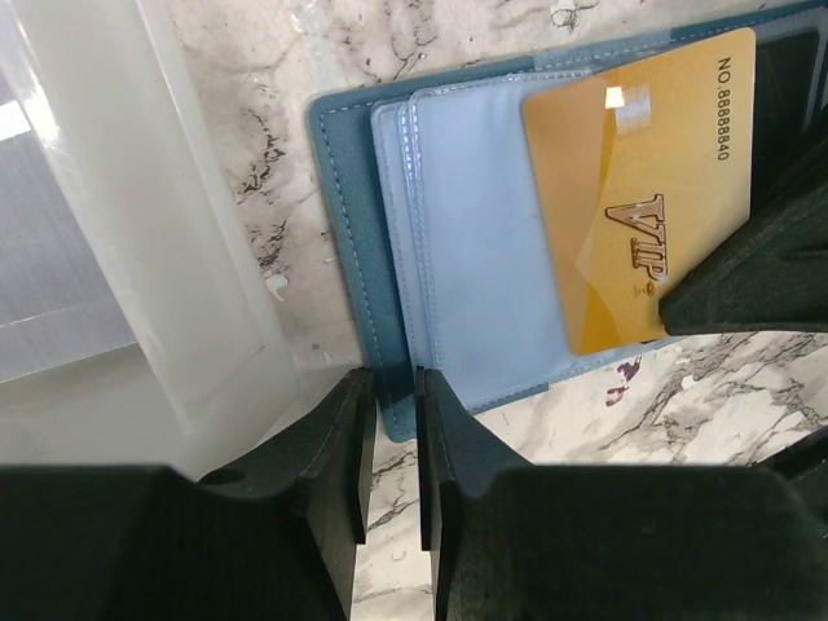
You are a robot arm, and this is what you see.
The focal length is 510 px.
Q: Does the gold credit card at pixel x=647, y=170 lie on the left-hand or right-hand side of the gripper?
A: Right, no doubt.
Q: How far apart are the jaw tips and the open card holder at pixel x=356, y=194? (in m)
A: The open card holder at pixel x=356, y=194 is 0.055m away.
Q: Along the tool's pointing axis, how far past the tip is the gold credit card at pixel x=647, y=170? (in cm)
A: The gold credit card at pixel x=647, y=170 is 3.4cm ahead.
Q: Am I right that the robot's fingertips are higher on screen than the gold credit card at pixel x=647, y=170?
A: No.
